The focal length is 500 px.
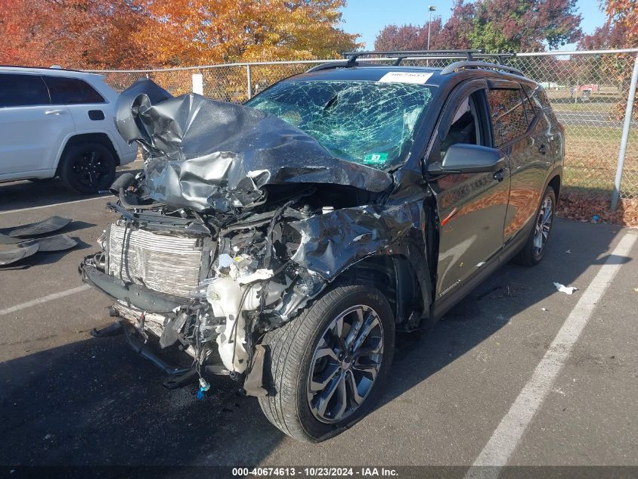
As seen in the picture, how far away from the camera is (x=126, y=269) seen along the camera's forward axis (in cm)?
301

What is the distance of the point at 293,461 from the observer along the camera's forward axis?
2.60m

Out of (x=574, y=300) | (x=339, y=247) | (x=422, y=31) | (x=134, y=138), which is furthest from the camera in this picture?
(x=422, y=31)

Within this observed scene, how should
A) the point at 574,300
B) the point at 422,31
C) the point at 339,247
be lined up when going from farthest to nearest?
the point at 422,31, the point at 574,300, the point at 339,247

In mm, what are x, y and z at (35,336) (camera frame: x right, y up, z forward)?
(-2170, -740, 3821)

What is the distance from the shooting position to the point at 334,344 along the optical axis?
267 centimetres

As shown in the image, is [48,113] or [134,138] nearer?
[134,138]

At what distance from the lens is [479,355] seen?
3.65 meters

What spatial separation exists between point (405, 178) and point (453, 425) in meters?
1.46

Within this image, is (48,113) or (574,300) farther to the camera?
(48,113)

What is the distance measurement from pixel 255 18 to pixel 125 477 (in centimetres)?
1658

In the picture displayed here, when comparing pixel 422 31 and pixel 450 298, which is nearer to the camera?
pixel 450 298

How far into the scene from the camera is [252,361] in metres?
2.44

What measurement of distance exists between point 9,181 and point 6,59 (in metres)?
13.5

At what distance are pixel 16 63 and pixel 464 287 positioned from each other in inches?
779

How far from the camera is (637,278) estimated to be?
202 inches

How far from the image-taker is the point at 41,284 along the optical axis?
4.79 metres

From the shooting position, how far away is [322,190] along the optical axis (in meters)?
2.91

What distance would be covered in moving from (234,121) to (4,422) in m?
2.18

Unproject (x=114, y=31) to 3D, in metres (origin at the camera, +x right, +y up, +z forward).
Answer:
(-7.67, 7.80, 18.76)

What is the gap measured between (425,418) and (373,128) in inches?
74.4

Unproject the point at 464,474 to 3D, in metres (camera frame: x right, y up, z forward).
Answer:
(0.74, -1.19, 2.54)

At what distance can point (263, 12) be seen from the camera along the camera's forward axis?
16.5m
